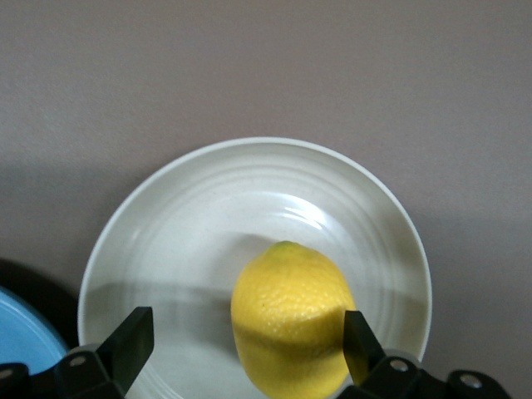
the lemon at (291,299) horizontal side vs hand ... right
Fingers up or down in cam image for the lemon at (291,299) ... up
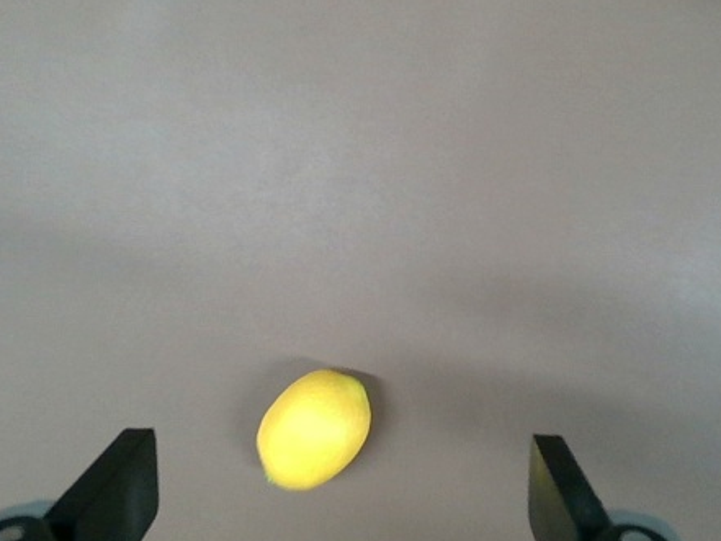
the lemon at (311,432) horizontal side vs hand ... left
